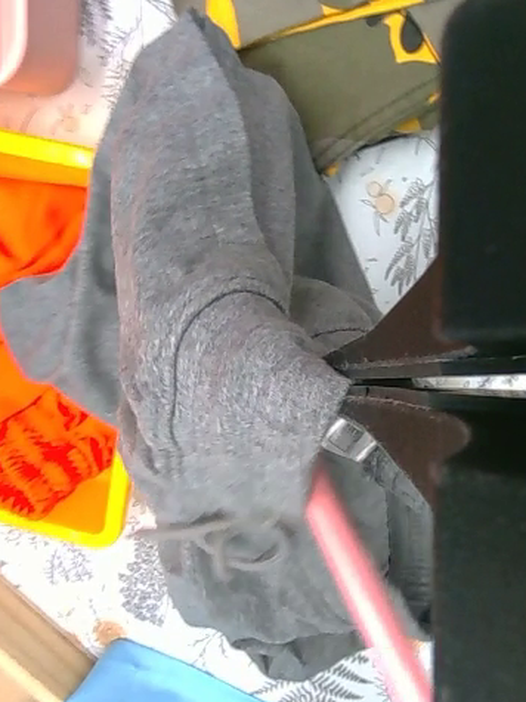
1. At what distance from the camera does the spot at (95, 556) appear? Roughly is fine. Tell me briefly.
Estimated at 456 mm.
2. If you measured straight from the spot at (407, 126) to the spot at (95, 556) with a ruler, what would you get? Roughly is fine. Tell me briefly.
That's roughly 381 mm.
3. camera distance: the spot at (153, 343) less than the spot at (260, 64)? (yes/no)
yes
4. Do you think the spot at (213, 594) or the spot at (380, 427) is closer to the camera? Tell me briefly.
I'd say the spot at (380, 427).
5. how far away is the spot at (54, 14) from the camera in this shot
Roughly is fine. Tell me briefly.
The camera is 310 mm from the spot at (54, 14).
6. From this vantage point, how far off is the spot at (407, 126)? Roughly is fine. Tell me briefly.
Estimated at 316 mm.
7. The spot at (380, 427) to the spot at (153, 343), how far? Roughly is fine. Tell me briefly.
Somewhere around 76 mm.
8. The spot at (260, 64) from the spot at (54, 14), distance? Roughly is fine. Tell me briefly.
That's roughly 112 mm.
